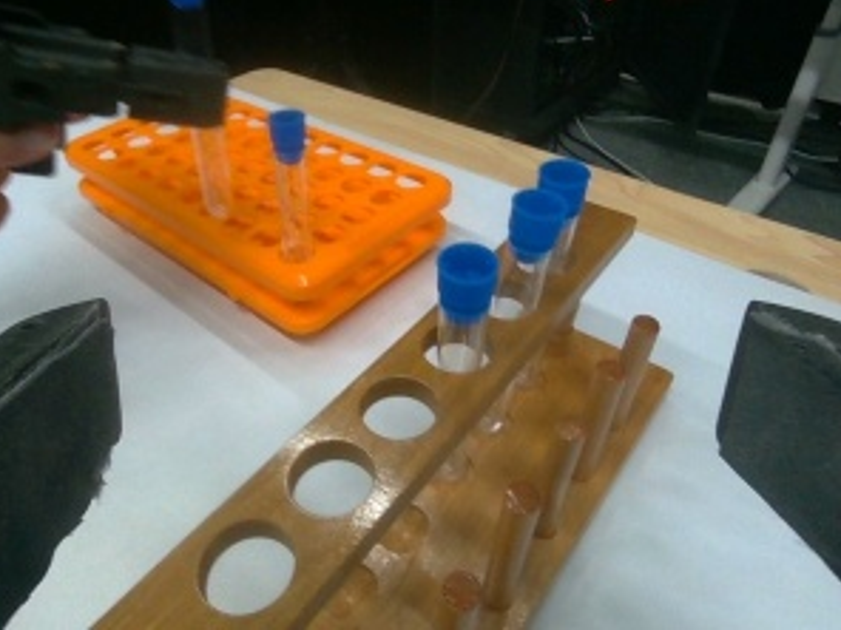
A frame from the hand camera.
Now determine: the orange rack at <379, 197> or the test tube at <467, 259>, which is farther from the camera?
It would be the orange rack.

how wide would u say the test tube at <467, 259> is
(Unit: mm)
About 13 mm across.

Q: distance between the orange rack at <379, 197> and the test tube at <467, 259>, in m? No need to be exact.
Roughly 0.18 m.

